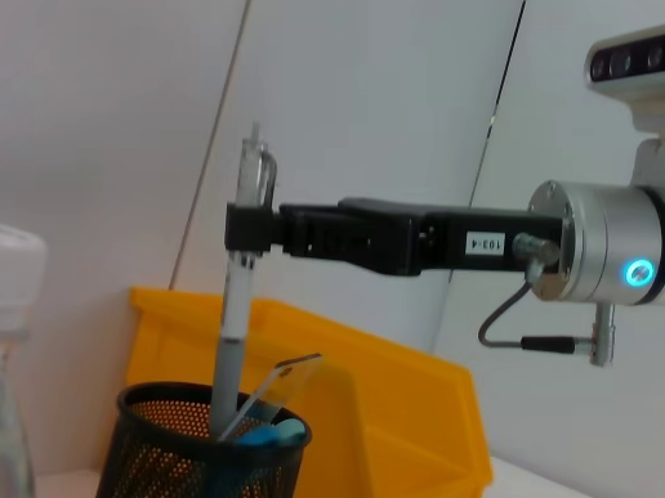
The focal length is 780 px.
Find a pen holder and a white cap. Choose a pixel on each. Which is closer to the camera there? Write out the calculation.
Pen holder: pixel (165, 470), depth: about 30.2 cm
White cap: pixel (18, 249), depth: about 14.6 cm
Compare the depths: 14.6 < 30.2
Closer: white cap
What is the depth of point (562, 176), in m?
0.84
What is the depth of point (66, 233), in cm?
46.2
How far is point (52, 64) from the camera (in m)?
0.43
